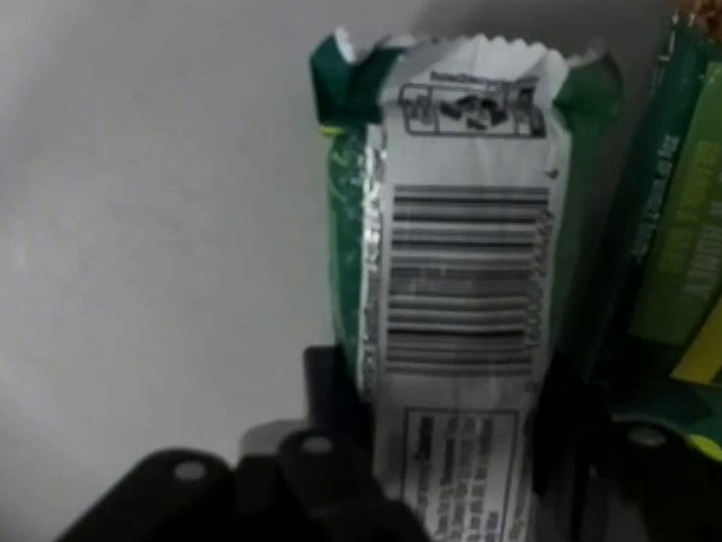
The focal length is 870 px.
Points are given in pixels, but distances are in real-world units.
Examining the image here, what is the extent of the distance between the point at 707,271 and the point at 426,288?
0.062 metres

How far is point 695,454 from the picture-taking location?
0.396 feet

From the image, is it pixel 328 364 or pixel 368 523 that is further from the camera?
pixel 328 364

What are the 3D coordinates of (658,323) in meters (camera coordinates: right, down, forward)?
(0.057, 0.010, 0.175)

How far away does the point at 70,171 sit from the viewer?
186mm

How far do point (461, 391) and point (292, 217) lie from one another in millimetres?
61

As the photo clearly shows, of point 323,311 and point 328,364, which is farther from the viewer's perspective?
point 323,311

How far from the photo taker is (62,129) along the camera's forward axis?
0.183 meters

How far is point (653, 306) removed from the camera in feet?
0.573

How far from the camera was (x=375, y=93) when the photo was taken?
14.1 centimetres

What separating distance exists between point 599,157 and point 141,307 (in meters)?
0.105

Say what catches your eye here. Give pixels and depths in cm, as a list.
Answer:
- green granola bar (468, 248): 14.3 cm

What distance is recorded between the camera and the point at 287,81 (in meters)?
0.183

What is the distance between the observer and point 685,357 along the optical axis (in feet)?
0.578

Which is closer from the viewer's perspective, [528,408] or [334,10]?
[528,408]

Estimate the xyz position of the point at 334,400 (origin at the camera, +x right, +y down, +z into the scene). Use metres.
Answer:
(-0.005, 0.022, 0.150)

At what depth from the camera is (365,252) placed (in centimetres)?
14.4

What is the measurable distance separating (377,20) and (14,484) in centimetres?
13.4
